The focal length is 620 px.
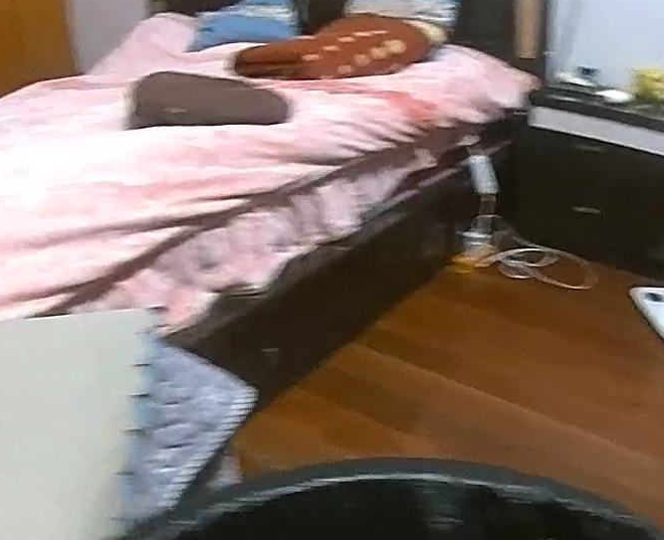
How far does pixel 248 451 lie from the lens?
1025 millimetres

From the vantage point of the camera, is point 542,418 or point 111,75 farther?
point 111,75

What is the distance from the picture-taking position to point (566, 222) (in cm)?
171.0

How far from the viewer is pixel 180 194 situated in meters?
0.905

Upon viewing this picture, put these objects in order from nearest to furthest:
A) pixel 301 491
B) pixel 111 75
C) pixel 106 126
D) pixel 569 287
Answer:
1. pixel 301 491
2. pixel 106 126
3. pixel 569 287
4. pixel 111 75

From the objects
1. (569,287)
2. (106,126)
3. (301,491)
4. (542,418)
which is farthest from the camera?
(569,287)

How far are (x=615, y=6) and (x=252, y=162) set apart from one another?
4.658ft

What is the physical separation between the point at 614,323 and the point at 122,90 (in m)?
1.465

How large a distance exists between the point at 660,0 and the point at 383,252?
50.08 inches

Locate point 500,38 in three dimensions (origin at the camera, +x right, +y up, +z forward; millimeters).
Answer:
(562, 776, 1891)

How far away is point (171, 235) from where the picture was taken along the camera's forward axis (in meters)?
0.884

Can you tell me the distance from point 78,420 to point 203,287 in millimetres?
616

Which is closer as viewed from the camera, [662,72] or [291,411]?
[291,411]

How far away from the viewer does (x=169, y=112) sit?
1.099m

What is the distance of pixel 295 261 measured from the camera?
111.9 cm

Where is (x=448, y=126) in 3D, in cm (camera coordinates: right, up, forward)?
(28.7, 35.6, 146.9)

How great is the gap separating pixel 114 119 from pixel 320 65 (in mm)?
547

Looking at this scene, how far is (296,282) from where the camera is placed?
1099mm

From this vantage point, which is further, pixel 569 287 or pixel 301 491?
pixel 569 287

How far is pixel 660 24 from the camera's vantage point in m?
1.634

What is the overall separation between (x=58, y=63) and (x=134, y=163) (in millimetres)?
2936

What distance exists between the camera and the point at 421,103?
4.578 ft

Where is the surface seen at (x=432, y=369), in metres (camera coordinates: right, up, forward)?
(0.208, -0.199, 1.244)
